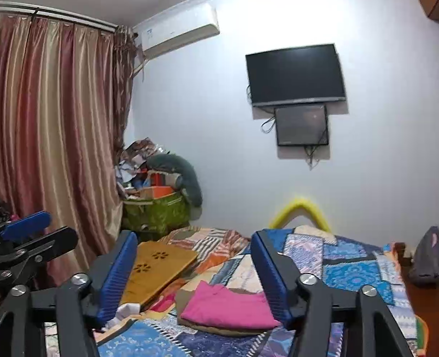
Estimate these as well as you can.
estimated depth of the brown garment at [220, 329]:
49.1cm.
the brown garment at [220, 329]–the curtain at [18, 141] distance:
177.0cm.
measured depth of the curtain at [18, 141]:
114.5cm.
larger camera distance pixel [62, 139] or the wooden lap tray at [155, 269]:
Pixel [62, 139].
additional distance pixel [161, 161] beyond pixel [233, 318]:
147.8cm.
